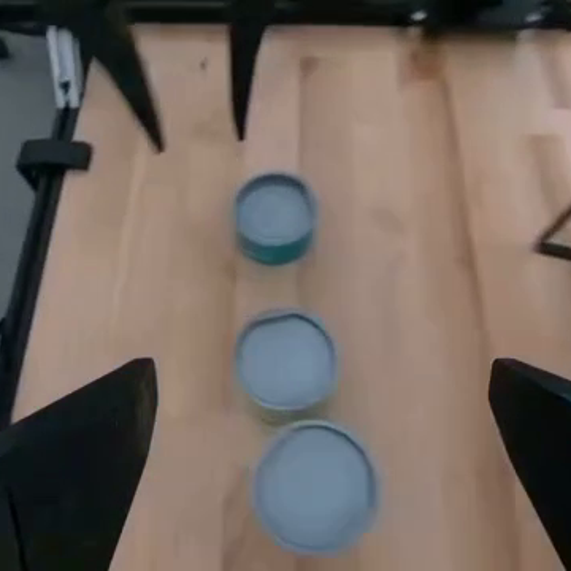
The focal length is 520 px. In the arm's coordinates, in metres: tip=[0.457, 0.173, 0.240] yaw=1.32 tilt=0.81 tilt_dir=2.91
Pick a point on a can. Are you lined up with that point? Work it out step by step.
Can: at (314, 484)
Spot straight below the gripper: (310, 470)
Offset right in the picture: about 0.002 m
Offset up in the picture: about -0.007 m
Picture right, in the arm's axes = (cos(yaw), sin(yaw)) = (cos(1.32), sin(1.32)) = (0.248, 0.969)
Picture up, in the arm's axes = (-sin(yaw), cos(yaw)) = (-0.969, 0.248)
Move = offset right * picture right + offset up * picture up = 0.002 * (0.248, 0.969) + (-0.007) * (-0.969, 0.248) = (0.007, 0.000) m
New position = tip + move = (0.457, 0.173) + (0.007, 0.000) = (0.464, 0.173) m
Length of the move = sqrt(0.007^2 + 0.000^2) = 0.007 m
Lined up (within 0.02 m)? 0.007 < 0.02, so yes
